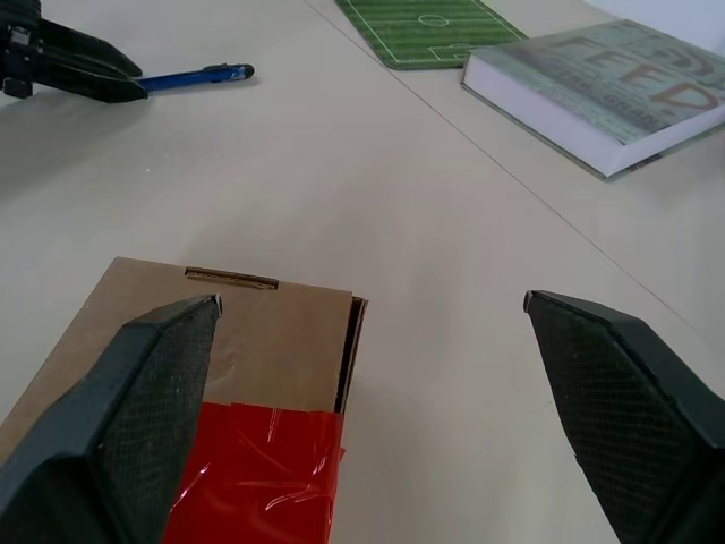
**Question:** What's the z-distance of the surface at (79, 100) from the camera?
**Answer:** 33.8 centimetres.

**Question:** Does the camera see the tape at (255, 477) at a greater distance than the surface at (590, 311)? (yes/no)
**Answer:** Yes.

**Question:** What depth does the camera see the surface at (633, 162) at?
**Answer:** 34.1 centimetres.

**Question:** In this picture, how far from the camera is the surface at (195, 329)?
**Answer:** 8.8 centimetres.

**Question:** What's the camera depth reading for the surface at (690, 190)?
**Answer:** 33.0 centimetres.

**Question:** Estimate, in the real 3D scene, the distance from the surface at (633, 162) to the tape at (255, 477).
**Answer:** 35.6 centimetres.

